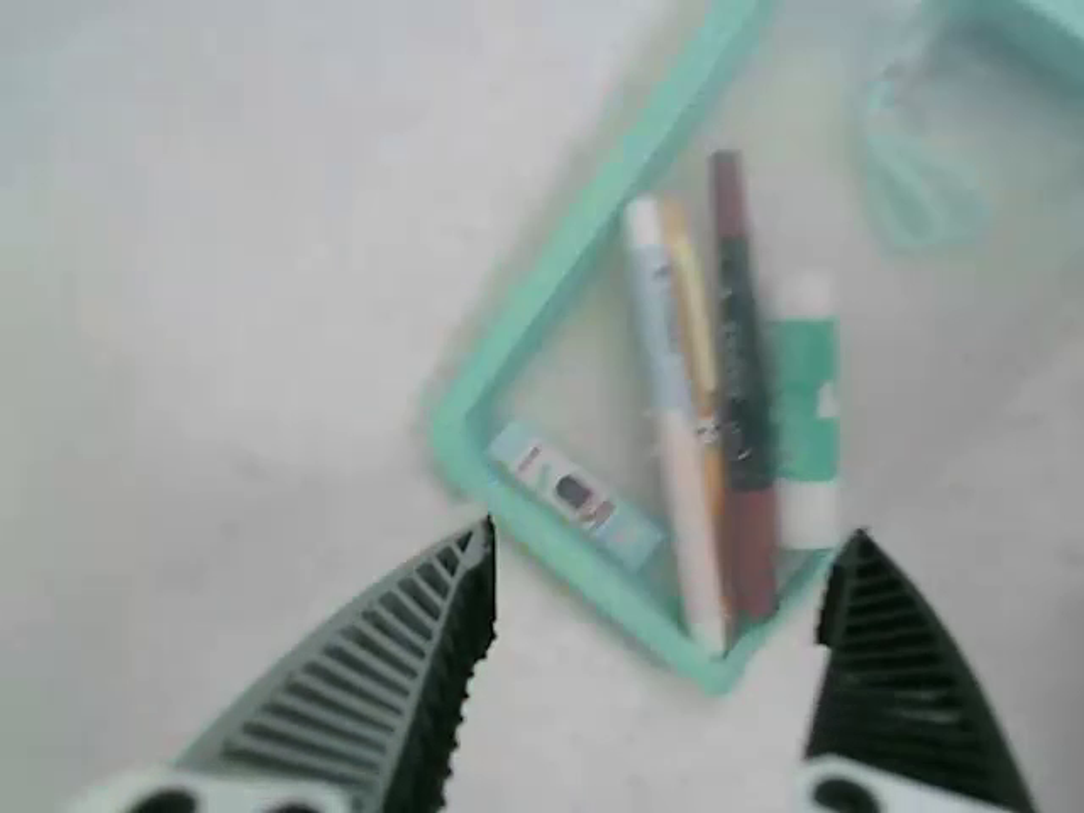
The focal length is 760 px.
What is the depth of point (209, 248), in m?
0.26
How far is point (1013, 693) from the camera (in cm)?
23.8
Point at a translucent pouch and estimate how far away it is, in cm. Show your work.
Location: (905, 136)
Edge pixels: (609, 144), (982, 418)
Size in pixels = √((982 - 609)² + (418 - 144)²) = 463 px
True size ≈ 13.9 cm
Distance = focal length · true size / size in pixels = 760 · 13.9 / 463 = 22.8 cm
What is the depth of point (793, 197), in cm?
23.1
